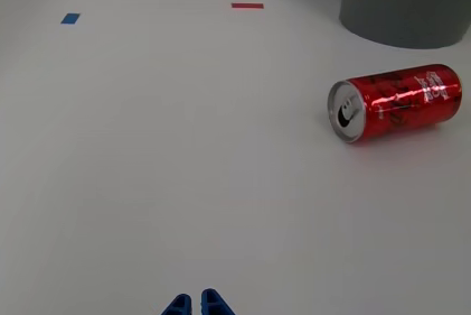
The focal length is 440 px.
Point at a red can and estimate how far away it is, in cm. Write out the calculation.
Pixel: (410, 99)
Endpoints: (388, 71), (401, 131)
Apparent size = sqrt((401 - 388)**2 + (131 - 71)**2) = 61 px
True size ~ 5.1 cm
Distance = focal length * true size / apparent size = 440 * 5.1 / 61 = 36.8 cm
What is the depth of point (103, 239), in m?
0.30
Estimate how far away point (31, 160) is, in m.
0.36
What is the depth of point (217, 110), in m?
0.42
